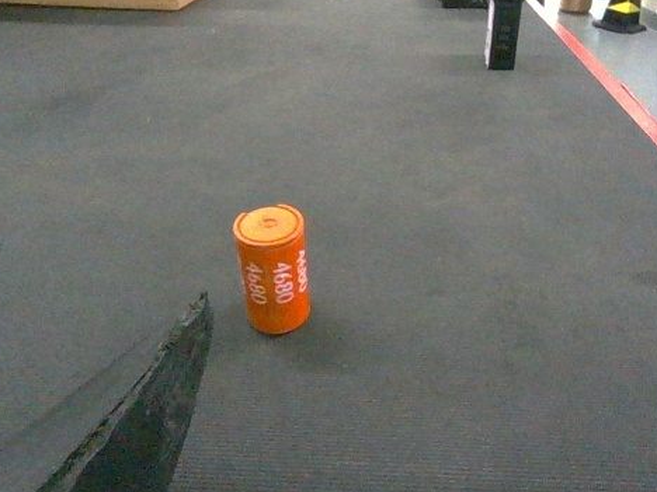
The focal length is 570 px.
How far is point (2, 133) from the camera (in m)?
0.65
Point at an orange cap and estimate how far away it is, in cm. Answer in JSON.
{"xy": [273, 271], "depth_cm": 35.6}
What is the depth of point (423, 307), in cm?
41.6
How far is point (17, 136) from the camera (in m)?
0.65
